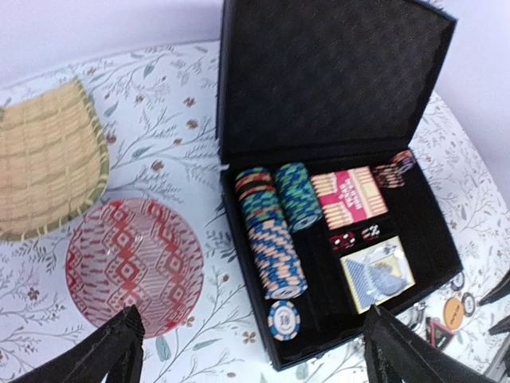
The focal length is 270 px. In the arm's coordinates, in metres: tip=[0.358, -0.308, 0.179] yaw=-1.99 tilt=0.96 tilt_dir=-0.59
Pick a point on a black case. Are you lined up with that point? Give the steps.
Black case: pixel (328, 80)
Spot straight below the gripper: (212, 323)
Error right in the image: about 0.091 m
Error up in the image: about 0.221 m
Image right, in the arm's axes = (cos(yaw), sin(yaw)) = (cos(-1.99), sin(-1.99)) = (-0.407, -0.913)
Image up, in the arm's axes = (-sin(yaw), cos(yaw)) = (0.913, -0.407)
Move = error right * image right + error up * image up = 0.091 * (-0.407, -0.913) + 0.221 * (0.913, -0.407) = (0.165, -0.173) m
Target = tip + move = (0.358, -0.308) + (0.165, -0.173) = (0.523, -0.481) m
Length of the move = sqrt(0.165^2 + (-0.173)^2) = 0.239 m
Lined up (within 0.02 m)? 0.239 >= 0.02, so no
